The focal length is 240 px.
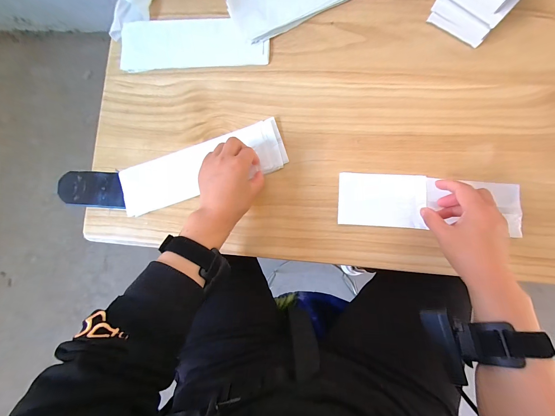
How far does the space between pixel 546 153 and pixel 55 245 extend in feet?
4.889

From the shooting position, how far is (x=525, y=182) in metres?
0.355

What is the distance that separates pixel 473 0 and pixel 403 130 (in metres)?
0.182

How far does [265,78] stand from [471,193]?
1.105 feet

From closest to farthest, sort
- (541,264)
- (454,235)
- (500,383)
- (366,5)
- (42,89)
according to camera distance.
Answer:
1. (500,383)
2. (454,235)
3. (541,264)
4. (366,5)
5. (42,89)

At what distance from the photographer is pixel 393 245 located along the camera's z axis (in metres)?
0.356

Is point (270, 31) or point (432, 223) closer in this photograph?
point (432, 223)

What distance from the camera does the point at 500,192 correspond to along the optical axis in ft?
1.150

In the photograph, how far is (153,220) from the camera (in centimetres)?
40.9

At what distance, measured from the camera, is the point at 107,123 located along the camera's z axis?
1.389 feet

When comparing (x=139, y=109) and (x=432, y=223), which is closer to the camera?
(x=432, y=223)

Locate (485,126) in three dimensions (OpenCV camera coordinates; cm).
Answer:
(30.7, -12.0, 36.1)

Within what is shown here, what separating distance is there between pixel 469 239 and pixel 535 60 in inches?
12.72

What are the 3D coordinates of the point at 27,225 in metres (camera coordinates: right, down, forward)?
(-1.068, 0.074, 1.047)

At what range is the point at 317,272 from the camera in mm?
908

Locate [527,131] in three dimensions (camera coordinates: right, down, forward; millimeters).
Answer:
(361, -111, 354)

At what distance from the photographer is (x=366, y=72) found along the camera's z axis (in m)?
0.384

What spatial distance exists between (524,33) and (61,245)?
4.834 feet

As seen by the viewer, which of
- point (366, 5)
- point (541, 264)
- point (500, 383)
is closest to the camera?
point (500, 383)

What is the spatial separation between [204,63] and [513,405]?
0.585 metres

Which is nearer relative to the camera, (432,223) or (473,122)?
(432,223)

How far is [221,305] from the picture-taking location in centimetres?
37.0

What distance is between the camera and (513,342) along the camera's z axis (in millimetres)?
215
